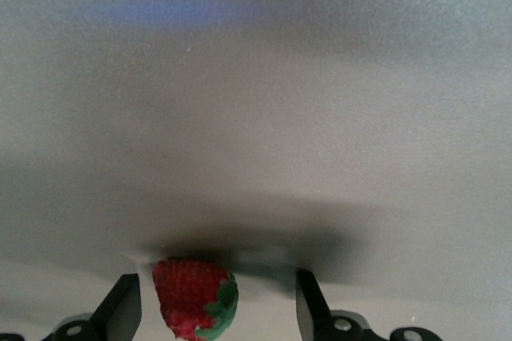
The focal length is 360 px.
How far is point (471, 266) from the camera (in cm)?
13.9
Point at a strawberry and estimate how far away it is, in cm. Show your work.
Location: (197, 291)
Edge pixels: (160, 310), (238, 291)
Apparent span = sqrt((238 - 160)^2 + (310 - 291)^2) = 80 px
Physical span: about 3.1 cm
Distance = focal length * physical span / apparent span = 360 * 3.1 / 80 = 13.9 cm
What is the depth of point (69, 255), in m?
0.159
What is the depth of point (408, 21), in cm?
9.3
